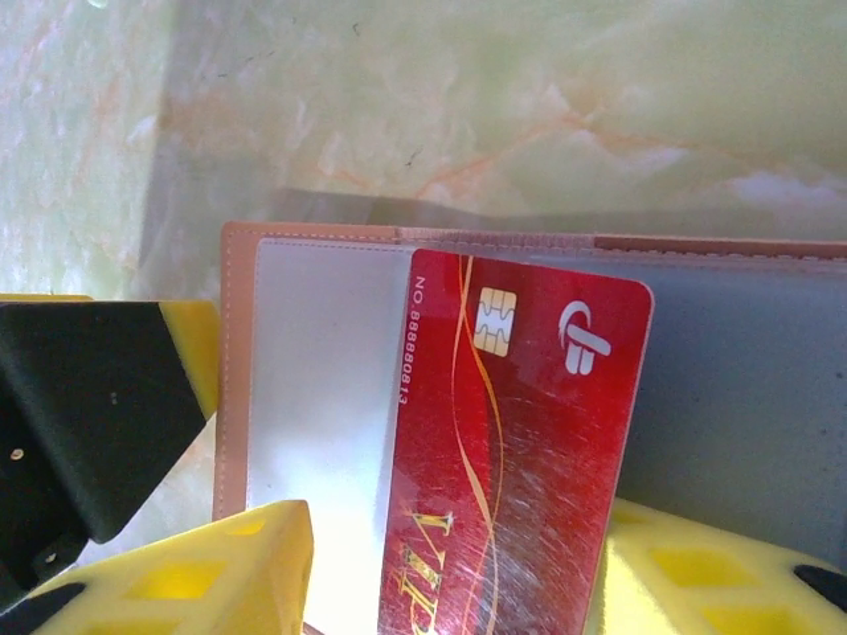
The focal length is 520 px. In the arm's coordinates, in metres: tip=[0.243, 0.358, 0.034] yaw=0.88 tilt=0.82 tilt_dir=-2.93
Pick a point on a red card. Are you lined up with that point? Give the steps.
Red card: pixel (530, 437)
Where the gripper would land, going straight down: (441, 517)
Error right in the picture: about 0.019 m
Error up in the picture: about 0.017 m
Picture right, in the arm's axes = (cos(yaw), sin(yaw)) = (cos(0.88), sin(0.88)) = (0.637, 0.771)
Picture up, in the arm's axes = (-sin(yaw), cos(yaw)) = (-0.771, 0.637)
Move = error right * picture right + error up * picture up = 0.019 * (0.637, 0.771) + 0.017 * (-0.771, 0.637) = (-0.001, 0.025) m
Target = tip + move = (0.243, 0.358) + (-0.001, 0.025) = (0.242, 0.383) m
Distance to move = sqrt((-0.001)^2 + 0.025^2) = 0.025 m
Lined up (within 0.02 m)? 0.025 >= 0.02, so no
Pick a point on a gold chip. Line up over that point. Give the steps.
Gold chip: pixel (495, 322)
Where the gripper would land, going straight down: (441, 517)
Error right in the picture: about 0.015 m
Error up in the picture: about 0.036 m
Picture right, in the arm's axes = (cos(yaw), sin(yaw)) = (cos(0.88), sin(0.88)) = (0.637, 0.771)
Picture up, in the arm's axes = (-sin(yaw), cos(yaw)) = (-0.771, 0.637)
Move = error right * picture right + error up * picture up = 0.015 * (0.637, 0.771) + 0.036 * (-0.771, 0.637) = (-0.018, 0.034) m
Target = tip + move = (0.243, 0.358) + (-0.018, 0.034) = (0.225, 0.392) m
Distance to move = sqrt((-0.018)^2 + 0.034^2) = 0.038 m
Already lined up (within 0.02 m)? 0.038 >= 0.02, so no
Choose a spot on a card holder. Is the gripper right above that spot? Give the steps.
Card holder: pixel (236, 397)
Where the gripper would land, going straight down: (441, 517)
Error right in the picture: about -0.076 m
Error up in the picture: about 0.017 m
Picture right, in the arm's axes = (cos(yaw), sin(yaw)) = (cos(0.88), sin(0.88)) = (0.637, 0.771)
Picture up, in the arm's axes = (-sin(yaw), cos(yaw)) = (-0.771, 0.637)
Move = error right * picture right + error up * picture up = -0.076 * (0.637, 0.771) + 0.017 * (-0.771, 0.637) = (-0.062, -0.048) m
Target = tip + move = (0.243, 0.358) + (-0.062, -0.048) = (0.181, 0.310) m
Distance to move = sqrt((-0.062)^2 + (-0.048)^2) = 0.078 m
Lined up (within 0.02 m)? 0.078 >= 0.02, so no
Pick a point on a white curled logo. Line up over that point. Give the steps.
White curled logo: pixel (582, 338)
Where the gripper would land, going straight down: (441, 517)
Error right in the picture: about 0.029 m
Error up in the picture: about 0.033 m
Picture right, in the arm's axes = (cos(yaw), sin(yaw)) = (cos(0.88), sin(0.88)) = (0.637, 0.771)
Picture up, in the arm's axes = (-sin(yaw), cos(yaw)) = (-0.771, 0.637)
Move = error right * picture right + error up * picture up = 0.029 * (0.637, 0.771) + 0.033 * (-0.771, 0.637) = (-0.007, 0.043) m
Target = tip + move = (0.243, 0.358) + (-0.007, 0.043) = (0.236, 0.401) m
Distance to move = sqrt((-0.007)^2 + 0.043^2) = 0.044 m
Already lined up (within 0.02 m)? 0.044 >= 0.02, so no
